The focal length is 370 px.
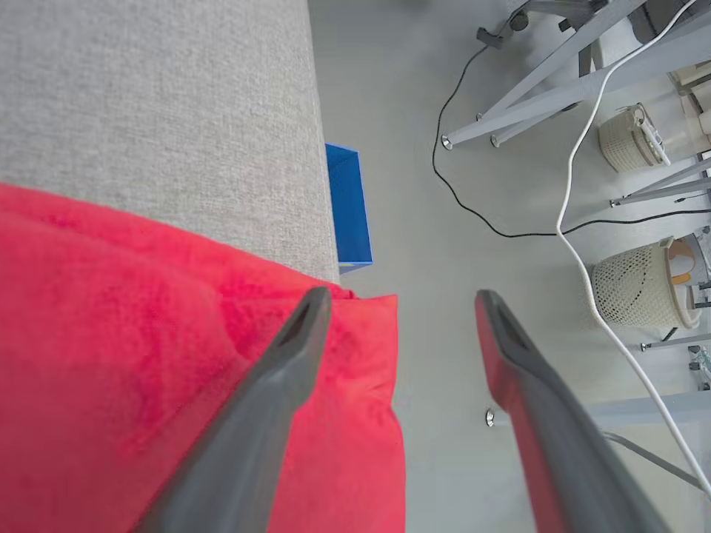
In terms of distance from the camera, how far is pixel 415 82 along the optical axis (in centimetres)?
119.5

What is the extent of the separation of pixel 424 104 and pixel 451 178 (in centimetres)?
27.0

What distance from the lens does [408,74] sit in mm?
1183

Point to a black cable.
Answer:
(507, 235)

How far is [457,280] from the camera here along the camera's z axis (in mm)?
1056

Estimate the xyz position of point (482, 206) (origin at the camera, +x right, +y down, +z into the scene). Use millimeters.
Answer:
(444, -208, 1241)

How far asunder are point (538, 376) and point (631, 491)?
1.00 inches

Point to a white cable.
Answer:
[566,200]

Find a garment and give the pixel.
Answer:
(64, 334)

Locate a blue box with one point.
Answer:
(348, 207)

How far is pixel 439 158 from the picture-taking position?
3.920 feet

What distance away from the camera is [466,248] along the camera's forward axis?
1133 millimetres

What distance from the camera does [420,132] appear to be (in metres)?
1.153

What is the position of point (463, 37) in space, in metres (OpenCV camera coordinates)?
(0.449, -0.962, 1.472)

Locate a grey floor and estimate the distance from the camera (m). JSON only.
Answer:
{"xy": [418, 186], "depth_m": 1.058}

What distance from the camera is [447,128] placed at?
4.078 ft

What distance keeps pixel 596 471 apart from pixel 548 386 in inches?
0.71

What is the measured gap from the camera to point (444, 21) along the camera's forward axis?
1426mm
